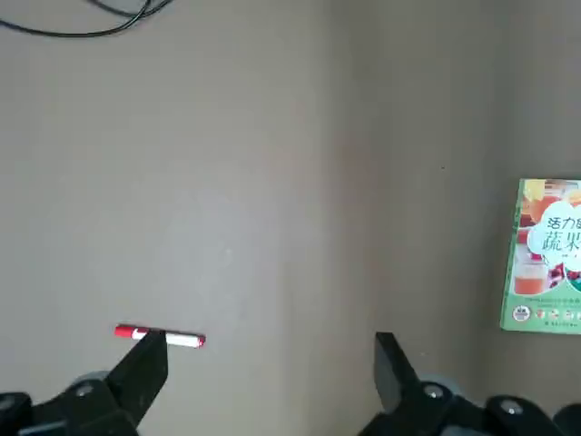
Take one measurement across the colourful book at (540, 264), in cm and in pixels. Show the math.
Physical span ≈ 24.2 cm
Edge pixels: (540, 179), (540, 331)
Span in the image = 331 - 179 = 152 px
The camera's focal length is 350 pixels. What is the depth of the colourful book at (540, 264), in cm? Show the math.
Depth = focal length × physical span / span in the image = 350 × 24.2 / 152 = 55.7 cm
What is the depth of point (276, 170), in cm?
52.6
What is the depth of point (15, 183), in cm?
53.0
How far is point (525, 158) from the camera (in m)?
0.522
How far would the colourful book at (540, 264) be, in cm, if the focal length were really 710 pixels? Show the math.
Depth = focal length × physical span / span in the image = 710 × 24.2 / 152 = 113.0 cm
